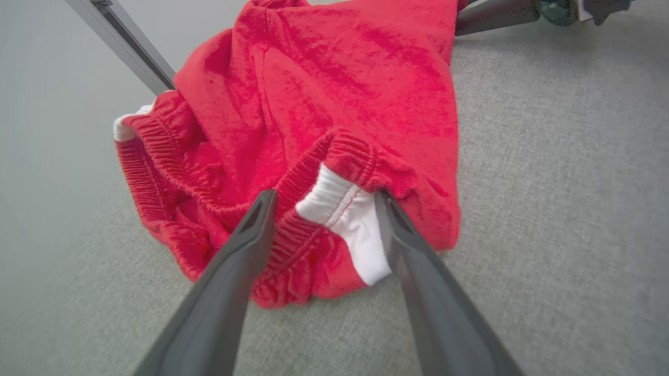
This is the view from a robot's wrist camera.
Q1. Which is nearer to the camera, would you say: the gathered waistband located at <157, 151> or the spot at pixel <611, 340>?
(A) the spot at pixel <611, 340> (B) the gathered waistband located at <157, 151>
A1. A

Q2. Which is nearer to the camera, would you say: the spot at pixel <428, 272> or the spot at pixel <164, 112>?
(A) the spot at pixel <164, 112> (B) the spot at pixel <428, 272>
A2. B

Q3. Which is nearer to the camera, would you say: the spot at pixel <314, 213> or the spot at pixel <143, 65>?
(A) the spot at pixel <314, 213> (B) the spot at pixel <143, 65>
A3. A

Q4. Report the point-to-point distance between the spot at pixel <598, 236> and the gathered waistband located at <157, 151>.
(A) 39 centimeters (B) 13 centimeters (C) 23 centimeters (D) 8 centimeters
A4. C

